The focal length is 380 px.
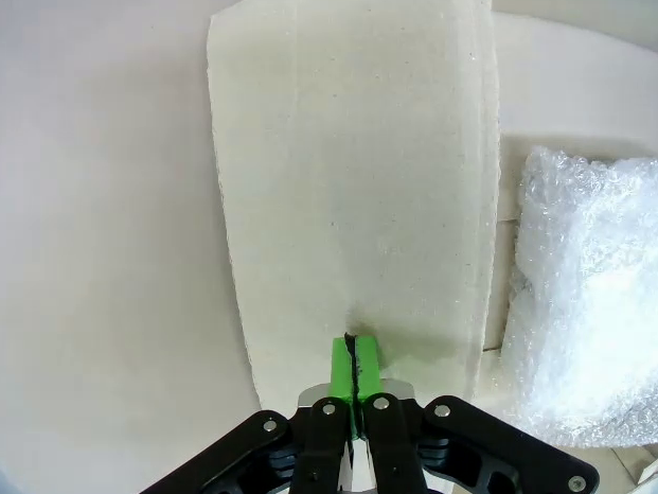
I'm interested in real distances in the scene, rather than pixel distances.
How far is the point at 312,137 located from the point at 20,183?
7.41 inches

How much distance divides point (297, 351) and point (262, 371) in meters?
0.040

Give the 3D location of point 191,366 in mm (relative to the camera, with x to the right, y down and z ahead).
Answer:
(-91, 78, 233)

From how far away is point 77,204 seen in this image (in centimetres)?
19.0

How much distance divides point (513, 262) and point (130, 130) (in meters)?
0.241

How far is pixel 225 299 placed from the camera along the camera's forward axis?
8.60 inches

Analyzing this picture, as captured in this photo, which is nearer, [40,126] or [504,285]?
[40,126]

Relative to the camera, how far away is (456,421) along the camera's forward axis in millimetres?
94

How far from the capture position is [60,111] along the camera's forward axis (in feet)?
0.561

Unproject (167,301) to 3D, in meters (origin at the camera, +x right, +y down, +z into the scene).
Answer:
(-0.097, 0.033, 0.216)

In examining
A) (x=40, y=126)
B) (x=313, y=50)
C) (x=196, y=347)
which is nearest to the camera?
(x=313, y=50)

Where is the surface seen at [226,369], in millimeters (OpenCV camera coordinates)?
(-67, 80, 236)

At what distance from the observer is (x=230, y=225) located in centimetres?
19.1

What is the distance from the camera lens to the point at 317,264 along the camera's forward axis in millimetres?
165

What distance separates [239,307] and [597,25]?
291 millimetres

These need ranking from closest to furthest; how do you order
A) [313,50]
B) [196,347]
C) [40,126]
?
[313,50]
[40,126]
[196,347]

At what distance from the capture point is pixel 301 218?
162 mm

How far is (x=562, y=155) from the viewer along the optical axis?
200 millimetres

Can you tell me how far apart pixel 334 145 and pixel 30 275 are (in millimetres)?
218

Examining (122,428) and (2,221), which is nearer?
(2,221)

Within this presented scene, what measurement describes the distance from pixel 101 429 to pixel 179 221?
0.658ft

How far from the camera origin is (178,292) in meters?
0.214
